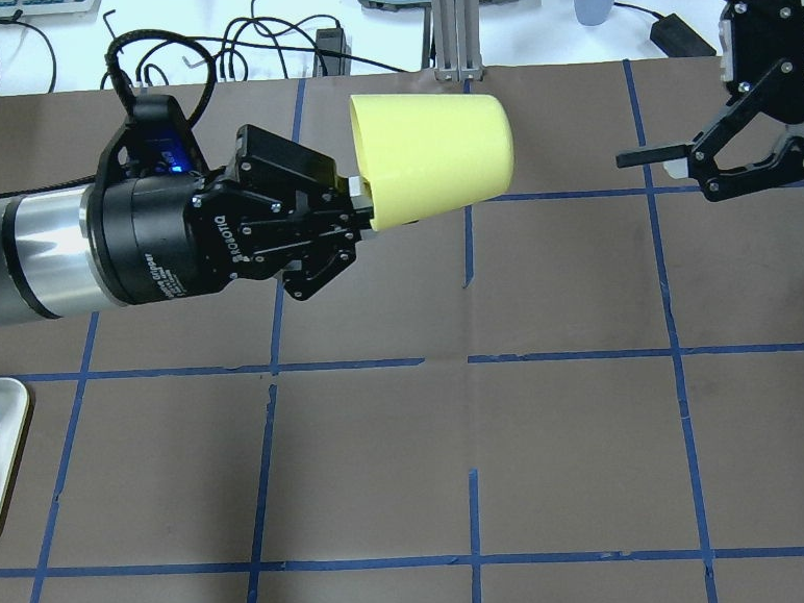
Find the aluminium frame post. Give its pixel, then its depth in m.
(457, 46), 1.005 m
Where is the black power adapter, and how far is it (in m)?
(671, 32), 1.161 m
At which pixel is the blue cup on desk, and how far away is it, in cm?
(592, 10), 118.0 cm
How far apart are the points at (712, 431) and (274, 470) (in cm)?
50.5
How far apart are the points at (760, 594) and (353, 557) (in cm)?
43.0
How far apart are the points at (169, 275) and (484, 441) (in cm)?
47.7
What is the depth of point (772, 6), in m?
0.357
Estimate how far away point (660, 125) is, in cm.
101.7
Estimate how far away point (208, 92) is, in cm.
109.2
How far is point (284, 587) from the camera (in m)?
0.784
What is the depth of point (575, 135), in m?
1.018
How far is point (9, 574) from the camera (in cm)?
80.5
